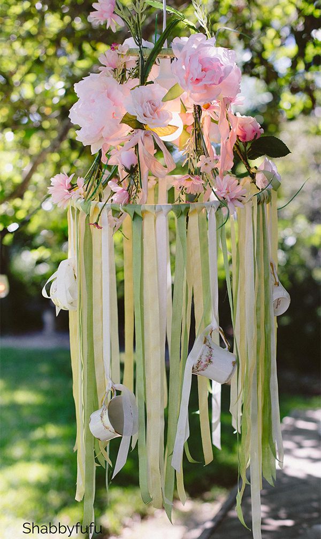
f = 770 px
The cream ribbon streamer near x=106, y=341 sits 1.36 metres from the camera.
The distance between the lens and the green ribbon streamer near x=175, y=350 is 1.36 metres.
From the lens, the pale ribbon strand near x=214, y=323 is about 1.34 metres away.
The vector from the hanging teacup near x=215, y=360 to the cream ribbon streamer near x=106, y=341 has a length of 0.19 metres.
Looking through the camera, the pink ribbon near x=149, y=157 is about 1.30 metres away.
Between the yellow ribbon streamer near x=129, y=301 and the point at x=155, y=285, the lens is nearest to the point at x=155, y=285.
